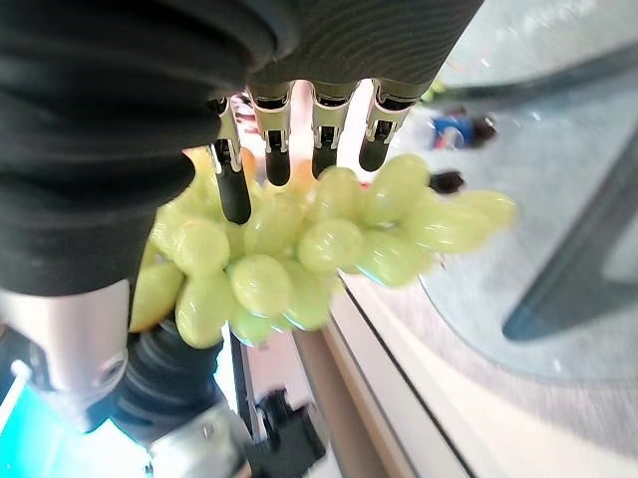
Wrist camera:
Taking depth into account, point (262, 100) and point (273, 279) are 6.7 centimeters apart.
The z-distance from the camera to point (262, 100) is 11.6 centimeters.
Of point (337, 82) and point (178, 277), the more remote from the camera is point (178, 277).
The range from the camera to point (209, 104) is 6.7 centimeters.
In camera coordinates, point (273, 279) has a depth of 10.5 centimeters.
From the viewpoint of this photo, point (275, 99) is 11.5 centimeters away.
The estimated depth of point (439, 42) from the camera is 7.7 centimeters.
